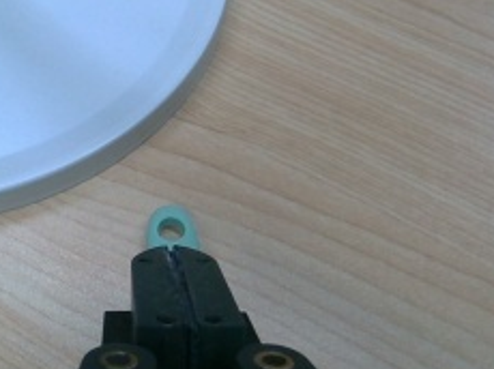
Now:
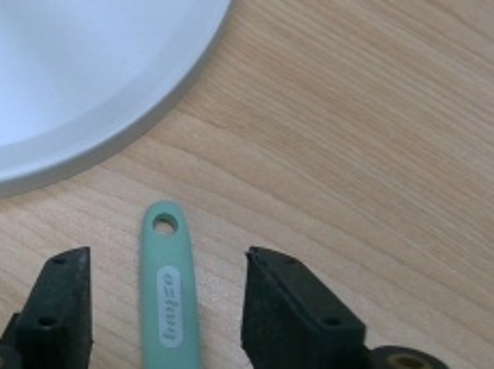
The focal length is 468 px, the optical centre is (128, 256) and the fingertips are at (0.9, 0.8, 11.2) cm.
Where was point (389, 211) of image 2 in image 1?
[410, 205]
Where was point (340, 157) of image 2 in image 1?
[349, 155]
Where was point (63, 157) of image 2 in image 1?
[60, 166]
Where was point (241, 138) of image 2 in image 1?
[245, 142]
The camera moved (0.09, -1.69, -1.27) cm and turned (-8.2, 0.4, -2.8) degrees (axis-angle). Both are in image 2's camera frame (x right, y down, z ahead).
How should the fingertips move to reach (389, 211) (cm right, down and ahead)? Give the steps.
Match in image 1: (410, 205)
Lens distortion: small
Without the rotation = (410, 205) rotated by (8.2, -0.4, 2.8) degrees = (416, 150)
Parallax in y = 150 - 211 = -61 px
Pixels from centre = 150 - 256 = -106 px
Depth = (focal length · move down - pixels from centre · move ahead) / parallax = (468 · (-1.69) - (-106) · (-1.27)) / (-61) = (-790.92 - 134.62) / (-61) = -925.54 / (-61) = 15.2 cm
Right of the camera = (x - centre x) · depth / focal length = (389 - 128) · 15.2 / 468 = 8.5 cm
Down from the camera = (y - centre y) · depth / focal length = (211 - 256) · 15.2 / 468 = -1.5 cm
From the fingertips = (right, down, depth) - fingertips = (8.5, -1.5, 15.2) - (0.9, 0.8, 11.2) = (7.6, -2.3, 4.0) cm
Would the fingertips close on that exact spot? no
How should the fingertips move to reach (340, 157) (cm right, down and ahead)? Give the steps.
Match in image 1: (349, 155)
Lens distortion: small
Without the rotation = (349, 155) rotated by (8.2, -0.4, 2.8) degrees = (360, 94)
Parallax in y = 94 - 157 = -63 px
Pixels from centre = 94 - 256 = -162 px
Depth = (focal length · move down - pixels from centre · move ahead) / parallax = (468 · (-1.69) - (-162) · (-1.27)) / (-63) = (-790.92 - 205.74) / (-63) = -996.66 / (-63) = 15.8 cm
Right of the camera = (x - centre x) · depth / focal length = (340 - 128) · 15.8 / 468 = 7.2 cm
Down from the camera = (y - centre y) · depth / focal length = (157 - 256) · 15.8 / 468 = -3.3 cm
From the fingertips = (right, down, depth) - fingertips = (7.2, -3.3, 15.8) - (0.9, 0.8, 11.2) = (6.3, -4.1, 4.6) cm
Would the fingertips close on that exact spot? no
